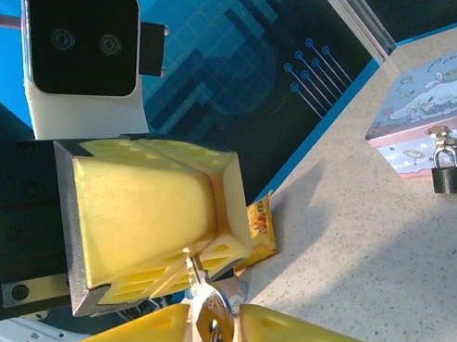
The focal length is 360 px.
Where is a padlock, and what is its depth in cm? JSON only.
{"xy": [450, 179], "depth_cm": 37.3}
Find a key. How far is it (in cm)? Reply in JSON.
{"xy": [215, 311], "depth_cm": 8.7}
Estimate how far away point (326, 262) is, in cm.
46.1
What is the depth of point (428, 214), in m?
0.39
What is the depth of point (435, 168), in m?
0.39
